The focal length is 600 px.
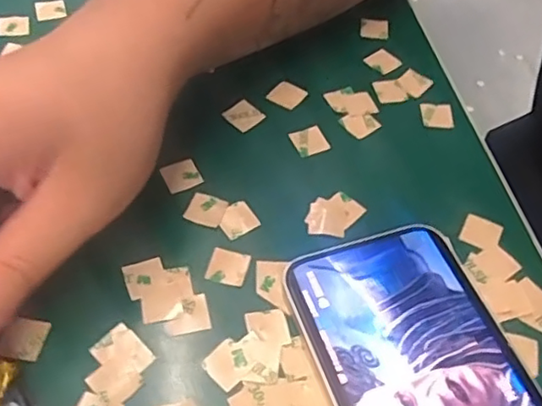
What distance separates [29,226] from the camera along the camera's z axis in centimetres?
18.4

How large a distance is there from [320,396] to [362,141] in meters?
0.125

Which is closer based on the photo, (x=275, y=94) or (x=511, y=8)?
(x=275, y=94)

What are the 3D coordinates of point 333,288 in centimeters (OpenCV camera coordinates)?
(2.4, 3.2, 22.8)

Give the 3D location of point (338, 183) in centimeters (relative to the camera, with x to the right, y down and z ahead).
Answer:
(3.0, -0.9, 26.8)

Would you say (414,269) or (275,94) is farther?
(275,94)

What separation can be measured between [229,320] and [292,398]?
0.038m

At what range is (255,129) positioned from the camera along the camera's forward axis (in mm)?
285

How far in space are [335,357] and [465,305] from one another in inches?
2.20

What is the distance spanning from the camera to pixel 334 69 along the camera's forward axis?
31.2 centimetres

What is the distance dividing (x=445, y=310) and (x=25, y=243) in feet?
0.489

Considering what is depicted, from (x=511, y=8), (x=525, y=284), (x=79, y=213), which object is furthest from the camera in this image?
(x=511, y=8)

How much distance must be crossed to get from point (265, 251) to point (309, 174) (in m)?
0.047

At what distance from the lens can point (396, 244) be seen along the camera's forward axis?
0.793ft

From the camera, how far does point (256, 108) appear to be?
292 mm

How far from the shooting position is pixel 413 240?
0.244 metres

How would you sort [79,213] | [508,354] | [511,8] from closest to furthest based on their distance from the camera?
1. [79,213]
2. [508,354]
3. [511,8]

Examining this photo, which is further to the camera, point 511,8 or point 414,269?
point 511,8

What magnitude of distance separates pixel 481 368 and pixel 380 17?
207 mm

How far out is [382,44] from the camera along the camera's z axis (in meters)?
0.327

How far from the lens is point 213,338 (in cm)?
22.1

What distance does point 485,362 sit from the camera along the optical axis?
0.701ft

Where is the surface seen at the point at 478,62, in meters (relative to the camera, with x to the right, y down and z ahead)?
(0.517, -0.352, 1.493)
